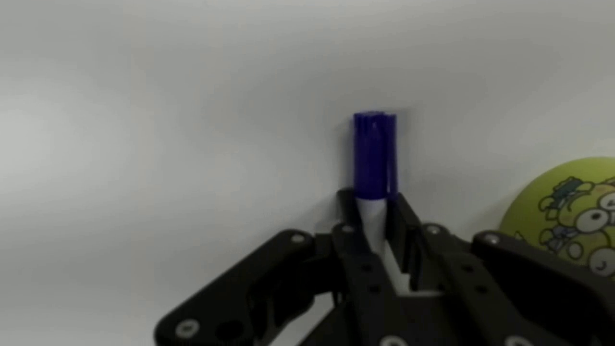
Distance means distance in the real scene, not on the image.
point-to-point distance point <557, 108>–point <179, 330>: 175mm
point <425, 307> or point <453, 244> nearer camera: Point <425, 307>
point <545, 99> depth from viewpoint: 158mm
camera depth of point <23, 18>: 142mm
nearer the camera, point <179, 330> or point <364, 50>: Point <179, 330>
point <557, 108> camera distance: 159mm
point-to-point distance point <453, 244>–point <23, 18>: 186mm
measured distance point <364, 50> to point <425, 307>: 105mm
